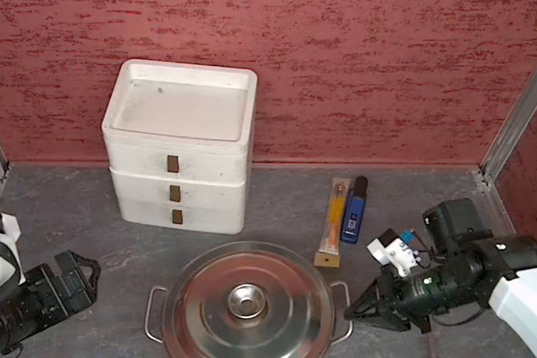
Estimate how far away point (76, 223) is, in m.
1.13
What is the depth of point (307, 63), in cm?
104.7
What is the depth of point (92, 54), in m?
1.03
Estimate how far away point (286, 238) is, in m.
1.11
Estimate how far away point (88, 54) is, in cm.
103.7
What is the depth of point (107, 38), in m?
1.01
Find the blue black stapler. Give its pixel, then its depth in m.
(355, 213), 1.086 m
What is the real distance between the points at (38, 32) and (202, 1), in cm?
32.8
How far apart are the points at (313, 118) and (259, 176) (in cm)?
18.3
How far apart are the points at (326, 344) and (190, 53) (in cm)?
62.1
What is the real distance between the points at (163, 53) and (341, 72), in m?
0.37
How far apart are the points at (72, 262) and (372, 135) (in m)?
0.86
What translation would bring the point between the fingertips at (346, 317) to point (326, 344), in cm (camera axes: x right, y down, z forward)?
-3.4, 3.5, -1.9
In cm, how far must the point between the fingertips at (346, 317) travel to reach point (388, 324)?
7.7
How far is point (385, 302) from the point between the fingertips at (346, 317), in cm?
10.3
